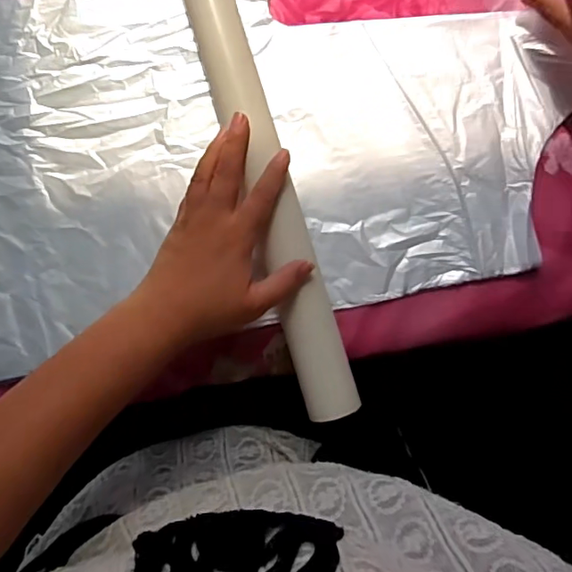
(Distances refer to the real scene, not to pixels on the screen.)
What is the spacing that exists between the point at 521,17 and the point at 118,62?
0.32 m

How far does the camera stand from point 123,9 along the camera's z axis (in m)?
0.40

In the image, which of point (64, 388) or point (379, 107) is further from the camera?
point (379, 107)

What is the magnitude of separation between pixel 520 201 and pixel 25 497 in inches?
15.02

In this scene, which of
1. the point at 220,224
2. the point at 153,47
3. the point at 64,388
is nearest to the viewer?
the point at 64,388

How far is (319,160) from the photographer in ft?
1.34

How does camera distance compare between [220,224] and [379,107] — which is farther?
[379,107]

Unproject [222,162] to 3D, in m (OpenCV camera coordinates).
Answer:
(-0.045, -0.091, 0.362)

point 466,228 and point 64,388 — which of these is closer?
point 64,388

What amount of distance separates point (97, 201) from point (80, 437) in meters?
0.18

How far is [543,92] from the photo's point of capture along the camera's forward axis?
396 mm

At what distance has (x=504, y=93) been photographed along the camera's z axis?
397mm

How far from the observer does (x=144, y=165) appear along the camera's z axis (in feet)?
1.35

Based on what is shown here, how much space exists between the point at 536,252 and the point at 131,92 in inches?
13.39

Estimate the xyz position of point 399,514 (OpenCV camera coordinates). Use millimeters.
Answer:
(66, 128, 334)

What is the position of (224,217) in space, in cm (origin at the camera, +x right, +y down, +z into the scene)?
(-4.2, -5.1, 35.6)

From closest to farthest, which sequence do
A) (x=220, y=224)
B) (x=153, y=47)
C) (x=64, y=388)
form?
(x=64, y=388) → (x=220, y=224) → (x=153, y=47)

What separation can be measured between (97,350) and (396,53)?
1.014ft

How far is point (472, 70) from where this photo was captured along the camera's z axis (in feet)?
1.30

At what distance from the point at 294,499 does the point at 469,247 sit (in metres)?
0.22

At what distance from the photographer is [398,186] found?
40.7cm

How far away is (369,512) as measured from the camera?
0.34 metres

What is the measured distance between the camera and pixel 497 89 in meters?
0.40
